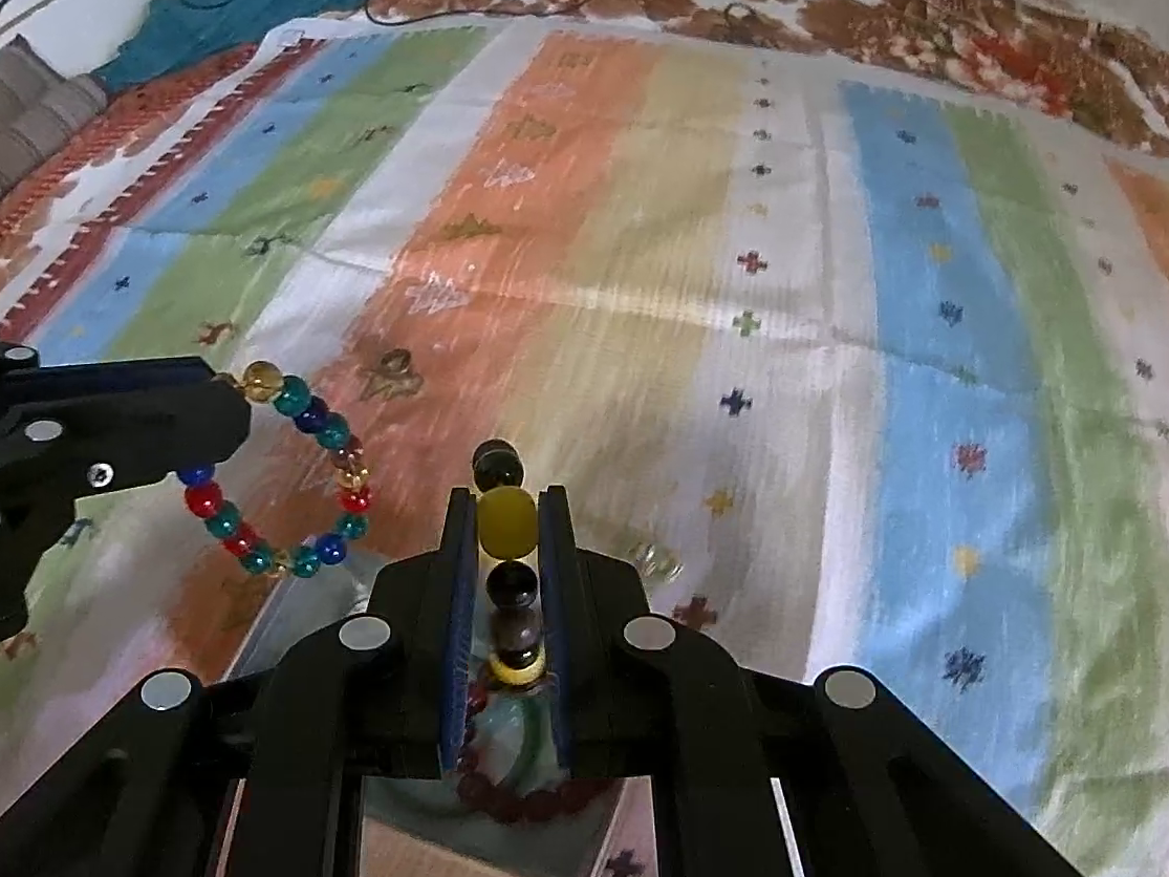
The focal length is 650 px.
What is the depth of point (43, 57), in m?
0.742
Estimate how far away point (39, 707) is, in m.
0.224
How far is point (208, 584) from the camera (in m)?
0.274
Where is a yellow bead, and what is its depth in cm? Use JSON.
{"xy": [504, 512], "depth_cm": 11.7}
